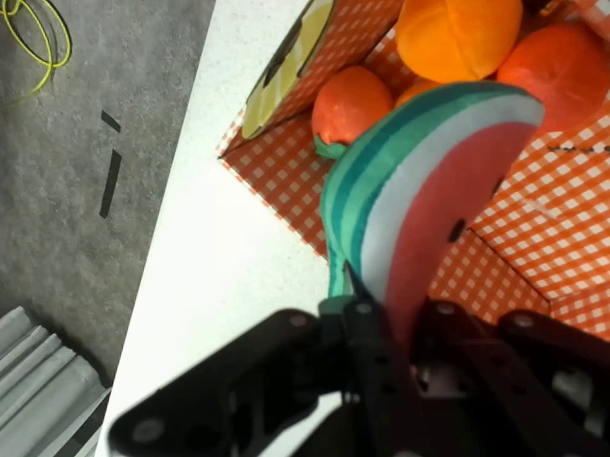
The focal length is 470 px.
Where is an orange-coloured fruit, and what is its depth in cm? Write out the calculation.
Location: (459, 39)
Edge pixels: (396, 41), (515, 41)
Span in pixels = 515 − 396 = 119 px
Real span ≈ 5.5 cm
Distance from the camera = focal length × real span / span in pixels = 470 × 5.5 / 119 = 21.7 cm
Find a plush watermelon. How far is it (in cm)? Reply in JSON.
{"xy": [420, 184], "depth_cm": 11.8}
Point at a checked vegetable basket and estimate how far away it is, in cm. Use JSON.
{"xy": [599, 196], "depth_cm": 27.4}
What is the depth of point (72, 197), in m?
2.456
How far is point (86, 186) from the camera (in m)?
2.329
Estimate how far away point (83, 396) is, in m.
3.955
